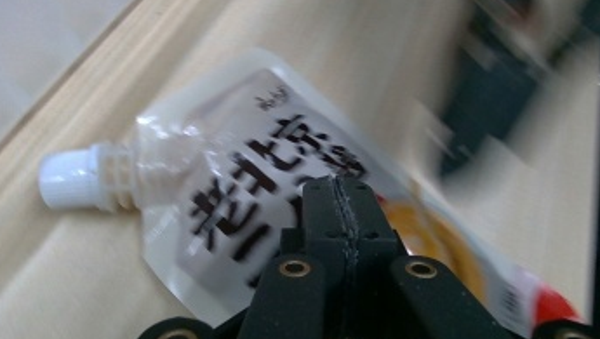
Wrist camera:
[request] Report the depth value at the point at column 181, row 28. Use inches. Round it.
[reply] 6 inches
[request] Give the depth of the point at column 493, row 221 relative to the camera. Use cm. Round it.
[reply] 15 centimetres
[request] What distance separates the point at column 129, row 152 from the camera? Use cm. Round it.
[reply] 12 centimetres
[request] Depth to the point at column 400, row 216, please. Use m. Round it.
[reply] 0.12 metres
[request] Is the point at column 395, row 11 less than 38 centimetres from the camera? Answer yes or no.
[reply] yes
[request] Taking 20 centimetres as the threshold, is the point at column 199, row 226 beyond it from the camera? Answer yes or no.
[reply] no
